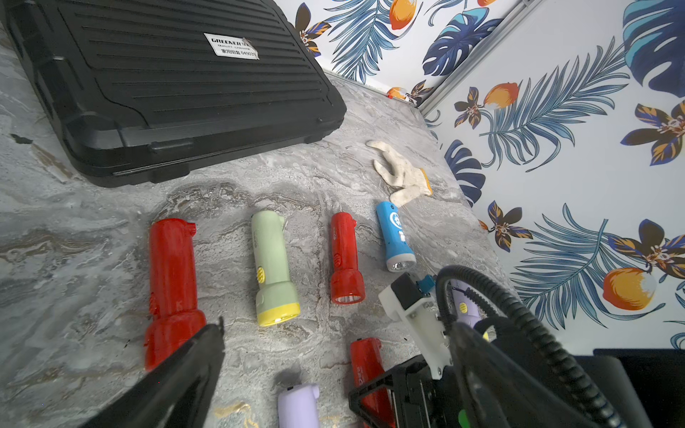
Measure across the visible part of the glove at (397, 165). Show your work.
Real size ≈ 13.4 cm
Endpoints: (386, 143), (413, 199)
Size in pixels = √((413 - 386)² + (199 - 143)²) = 62 px
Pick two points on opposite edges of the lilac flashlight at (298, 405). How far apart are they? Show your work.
Real size ≈ 3.6 cm
Endpoints: (278, 405), (316, 405)
Size in pixels = 316 - 278 = 38 px
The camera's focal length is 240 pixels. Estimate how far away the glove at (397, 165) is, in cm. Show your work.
Depth = focal length × real size / size in pixels = 240 × 13.4 / 62 = 51.9 cm
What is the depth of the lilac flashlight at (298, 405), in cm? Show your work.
Depth = focal length × real size / size in pixels = 240 × 3.6 / 38 = 22.7 cm
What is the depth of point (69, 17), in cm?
23.0
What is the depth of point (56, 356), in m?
0.18
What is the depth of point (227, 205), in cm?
30.9
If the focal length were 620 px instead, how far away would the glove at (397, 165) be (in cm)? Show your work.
Depth = focal length × real size / size in pixels = 620 × 13.4 / 62 = 134.0 cm
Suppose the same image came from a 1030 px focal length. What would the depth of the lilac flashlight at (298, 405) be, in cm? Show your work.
Depth = focal length × real size / size in pixels = 1030 × 3.6 / 38 = 97.6 cm
